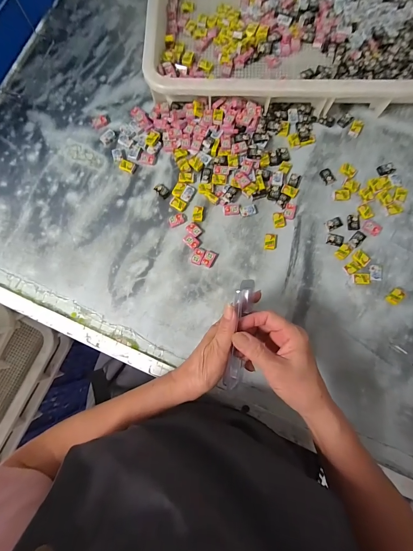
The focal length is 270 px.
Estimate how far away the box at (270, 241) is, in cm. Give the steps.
Endpoints: (270, 233), (270, 250)
True span ≈ 2.8 cm
Span in pixels = 250 − 233 = 17 px
Distance from the camera = focal length × true span ÷ span in pixels = 270 × 2.8 ÷ 17 = 44.5 cm
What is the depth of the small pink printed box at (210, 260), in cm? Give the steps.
Endpoints: (212, 251), (205, 267)
True span ≈ 2.9 cm
Span in pixels = √((212 − 205)² + (267 − 251)²) = 17 px
Distance from the camera = focal length × true span ÷ span in pixels = 270 × 2.9 ÷ 17 = 46.1 cm
